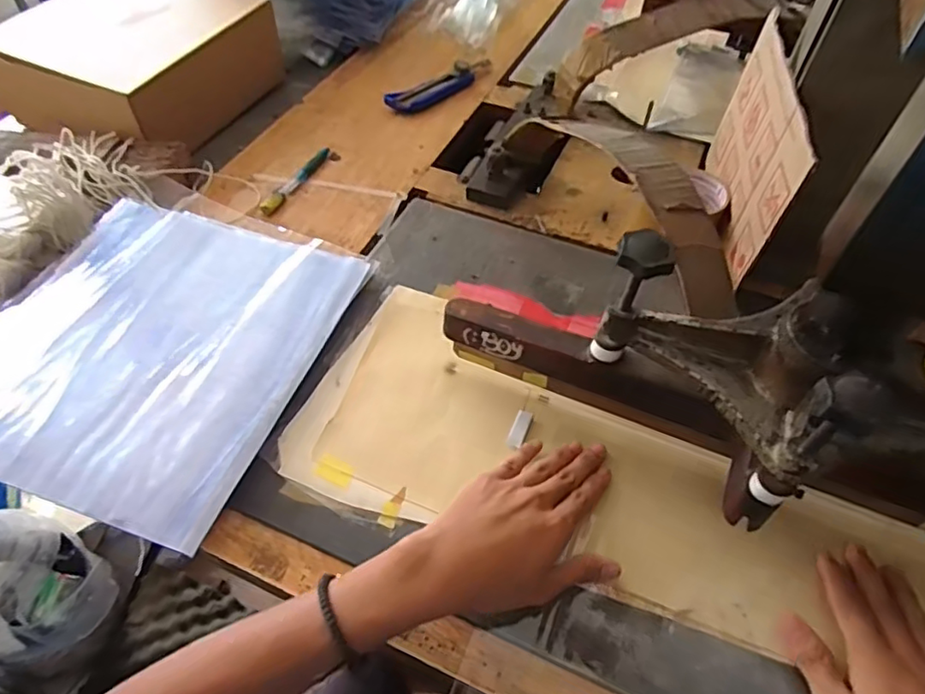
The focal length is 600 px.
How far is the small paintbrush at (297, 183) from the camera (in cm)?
68.3
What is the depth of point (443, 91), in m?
0.799
